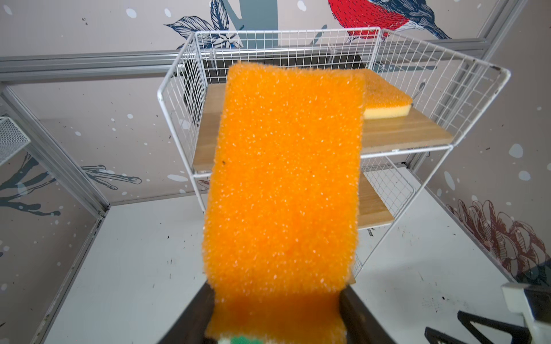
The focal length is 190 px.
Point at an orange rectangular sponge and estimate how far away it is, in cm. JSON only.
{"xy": [280, 240], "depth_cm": 8.0}
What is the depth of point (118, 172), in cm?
62.5
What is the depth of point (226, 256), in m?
0.079
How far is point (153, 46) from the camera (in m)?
0.439
